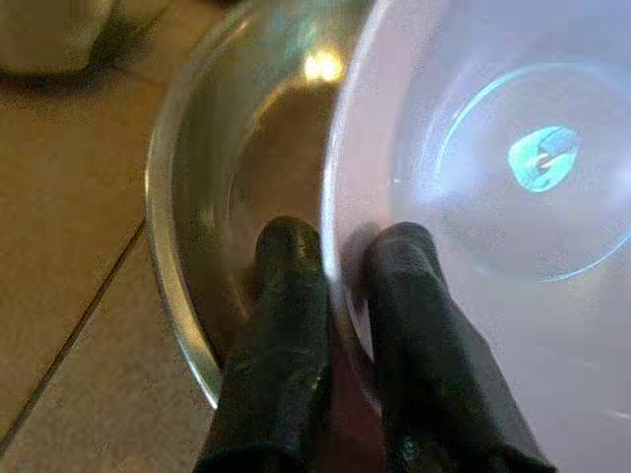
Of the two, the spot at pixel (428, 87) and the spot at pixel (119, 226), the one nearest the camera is the spot at pixel (428, 87).
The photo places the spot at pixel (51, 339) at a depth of 100mm.
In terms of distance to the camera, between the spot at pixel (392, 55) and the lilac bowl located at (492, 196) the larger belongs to the lilac bowl located at (492, 196).
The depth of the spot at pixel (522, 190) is 116mm.
